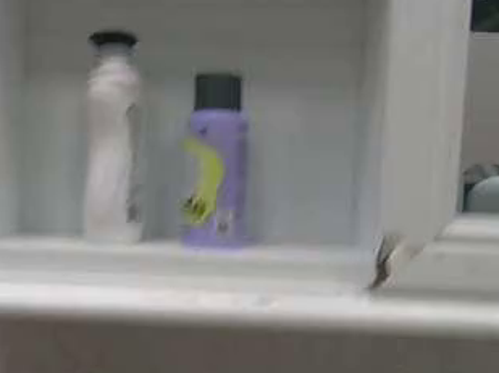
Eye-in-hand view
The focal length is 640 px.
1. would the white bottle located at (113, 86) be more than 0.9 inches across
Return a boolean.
True
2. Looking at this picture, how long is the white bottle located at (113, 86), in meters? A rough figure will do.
About 0.15 meters.
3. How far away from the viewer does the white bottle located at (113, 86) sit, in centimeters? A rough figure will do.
About 43 centimeters.
